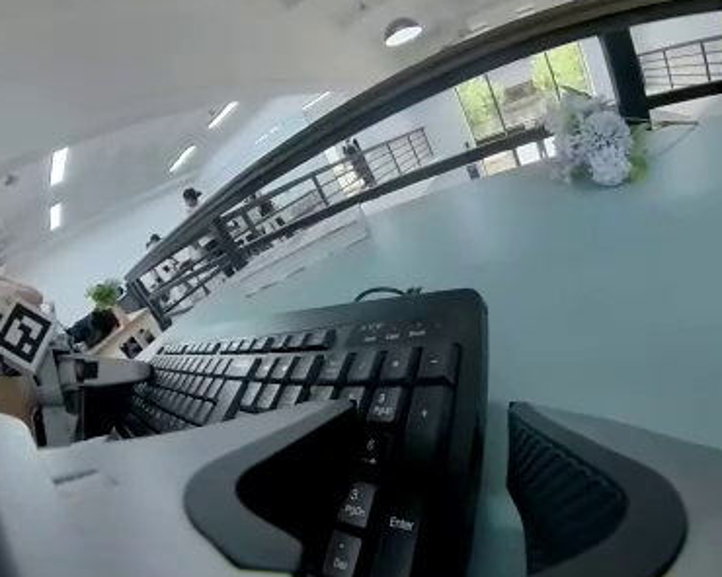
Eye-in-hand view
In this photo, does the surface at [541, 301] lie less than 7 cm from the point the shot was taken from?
No.

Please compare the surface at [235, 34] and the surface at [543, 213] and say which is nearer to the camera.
The surface at [543, 213].

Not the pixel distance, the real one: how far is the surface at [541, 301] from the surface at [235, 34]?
Approximately 400.5 cm.

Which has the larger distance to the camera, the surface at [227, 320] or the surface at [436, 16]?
The surface at [436, 16].

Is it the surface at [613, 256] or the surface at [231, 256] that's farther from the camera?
The surface at [231, 256].

